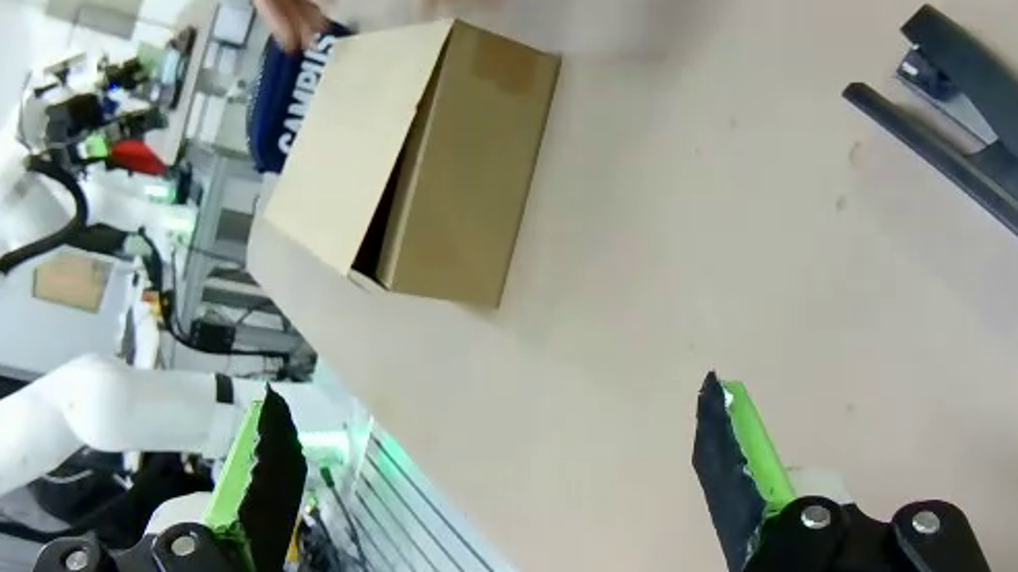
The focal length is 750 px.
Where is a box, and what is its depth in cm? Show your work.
Pixel: (403, 186)
Edges: (375, 282), (444, 21)
Apparent size = √((444 - 375)² + (282 - 21)²) = 270 px
Real size ≈ 18.2 cm
Depth = focal length × real size / apparent size = 750 × 18.2 / 270 = 50.6 cm
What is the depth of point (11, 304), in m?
5.012
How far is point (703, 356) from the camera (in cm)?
35.7
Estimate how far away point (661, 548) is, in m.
0.345
